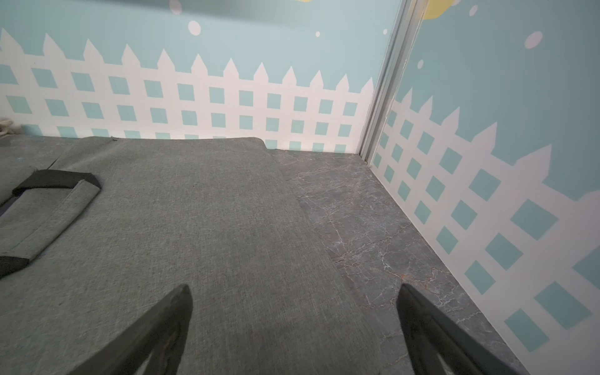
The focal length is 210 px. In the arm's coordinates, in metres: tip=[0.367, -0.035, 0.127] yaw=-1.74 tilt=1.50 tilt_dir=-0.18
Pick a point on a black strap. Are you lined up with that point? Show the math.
Black strap: pixel (47, 178)
Going straight down, the gripper lands: below the picture
Error right in the picture ≈ -0.291 m
Error up in the picture ≈ 0.157 m
Picture right, in the arm's axes = (cos(yaw), sin(yaw)) = (cos(-1.74), sin(-1.74)) = (-0.168, -0.986)
Picture up, in the arm's axes = (-sin(yaw), cos(yaw)) = (0.986, -0.168)
Move = error right × picture right + error up × picture up = -0.291 × (-0.168, -0.986) + 0.157 × (0.986, -0.168) = (0.204, 0.261) m
Target = tip + move = (0.367, -0.035) + (0.204, 0.261) = (0.571, 0.226) m
Distance to move = √(0.204² + 0.261²) = 0.331 m
Lined up (within 0.02 m)? 0.331 ≥ 0.02, so no
